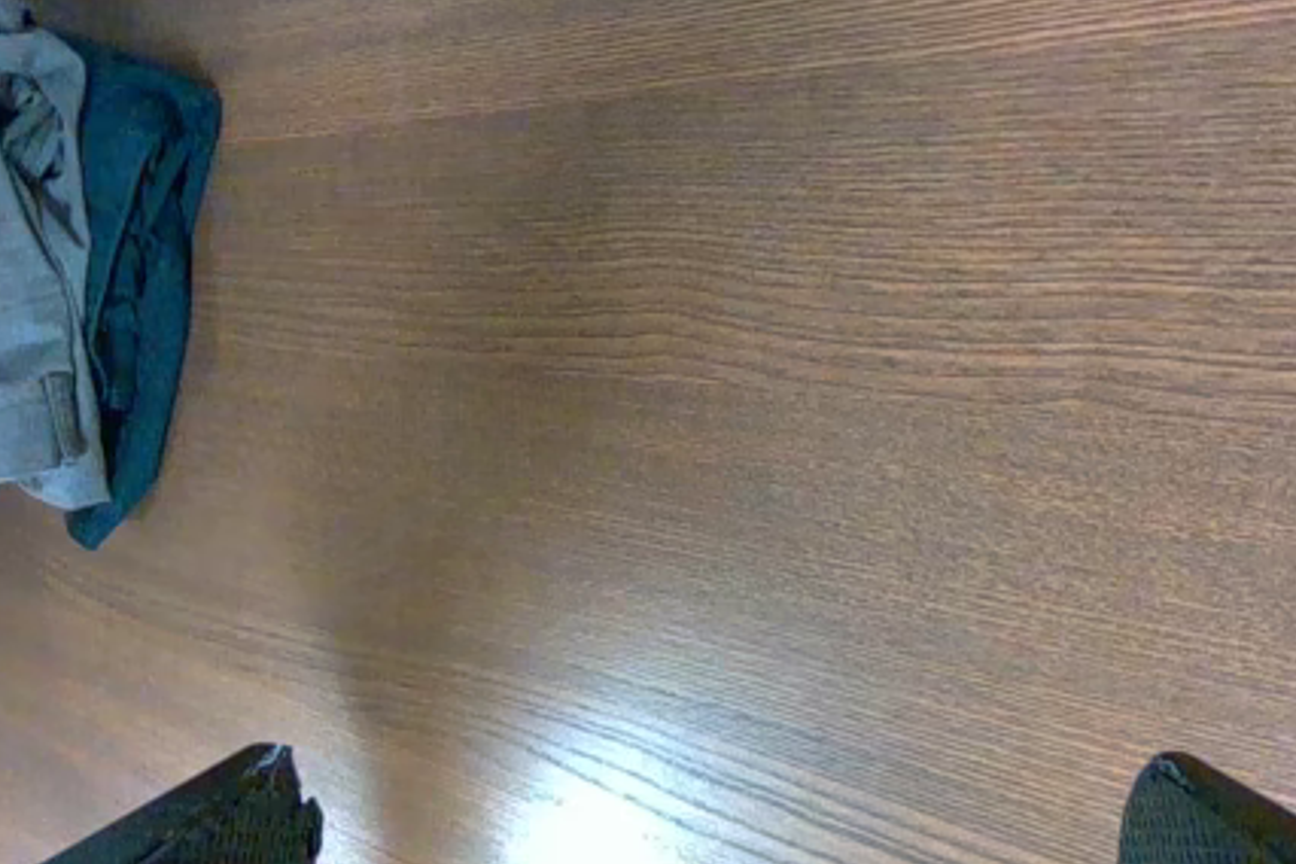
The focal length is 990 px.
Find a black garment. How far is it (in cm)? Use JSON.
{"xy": [153, 117], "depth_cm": 49.4}
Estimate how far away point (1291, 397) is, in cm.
25.5
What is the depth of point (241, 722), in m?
0.520
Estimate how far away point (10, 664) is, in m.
0.671
